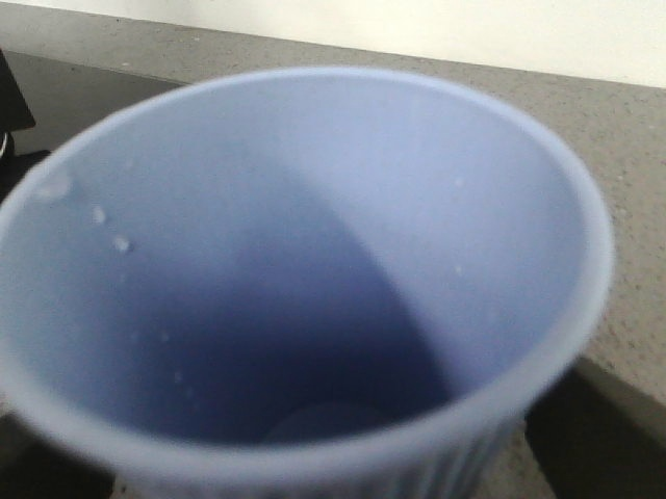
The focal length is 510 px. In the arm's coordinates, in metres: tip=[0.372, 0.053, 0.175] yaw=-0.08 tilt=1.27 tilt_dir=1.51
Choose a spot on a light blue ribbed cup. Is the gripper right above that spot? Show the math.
Light blue ribbed cup: at (302, 282)
Where the gripper would land: (348, 451)
Offset right in the picture ≈ -0.008 m
Offset up in the picture ≈ 0.021 m
Picture right, in the arm's axes = (cos(yaw), sin(yaw)) = (cos(-0.08), sin(-0.08)) = (0.997, -0.080)
Picture up, in the arm's axes = (-sin(yaw), cos(yaw)) = (0.080, 0.997)
Move = offset right × picture right + offset up × picture up = -0.008 × (0.997, -0.080) + 0.021 × (0.080, 0.997) = (-0.006, 0.022) m
New position = tip + move = (0.372, 0.053) + (-0.006, 0.022) = (0.366, 0.075) m
Distance to move = √((-0.006)² + 0.022²) = 0.023 m
Lined up (within 0.02 m)? 0.023 ≥ 0.02, so no
